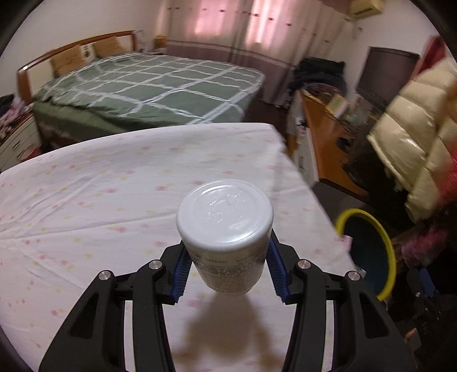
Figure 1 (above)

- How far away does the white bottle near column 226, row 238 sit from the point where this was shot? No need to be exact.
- 7 cm
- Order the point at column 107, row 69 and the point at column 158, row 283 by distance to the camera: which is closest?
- the point at column 158, row 283
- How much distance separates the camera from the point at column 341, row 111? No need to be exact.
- 120 cm
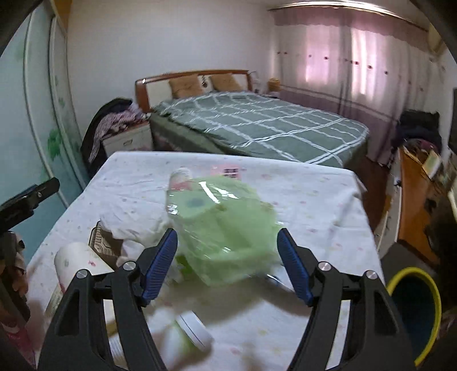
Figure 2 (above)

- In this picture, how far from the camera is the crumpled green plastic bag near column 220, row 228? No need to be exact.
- 16 cm
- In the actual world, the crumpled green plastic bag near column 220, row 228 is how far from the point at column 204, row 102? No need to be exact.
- 206 cm
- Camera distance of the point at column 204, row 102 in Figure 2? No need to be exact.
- 191 cm
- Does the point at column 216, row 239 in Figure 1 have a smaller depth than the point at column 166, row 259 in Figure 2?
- yes
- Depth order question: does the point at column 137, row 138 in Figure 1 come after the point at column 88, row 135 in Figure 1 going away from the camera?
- no
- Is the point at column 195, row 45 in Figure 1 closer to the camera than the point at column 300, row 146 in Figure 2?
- no
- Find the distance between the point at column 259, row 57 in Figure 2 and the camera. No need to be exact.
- 260 cm
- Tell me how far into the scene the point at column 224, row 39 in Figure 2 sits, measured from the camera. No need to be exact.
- 207 cm
